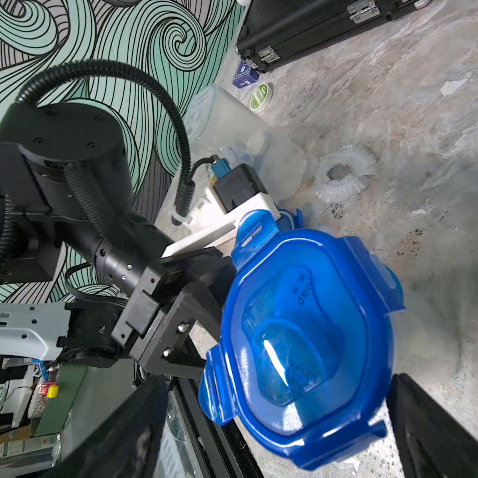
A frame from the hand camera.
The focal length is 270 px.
Query: Ignore everything else; how wide is the blue lid at <297, 372>? Tell me briefly.
Result: 0.070 meters wide.
